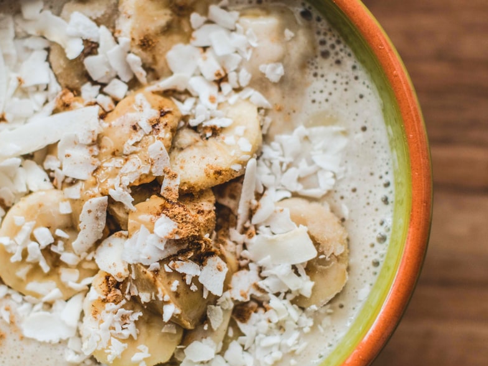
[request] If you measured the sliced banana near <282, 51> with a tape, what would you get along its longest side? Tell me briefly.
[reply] Around 3.2 cm, longest side.
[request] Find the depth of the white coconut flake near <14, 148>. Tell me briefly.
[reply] Maybe 20.5 cm.
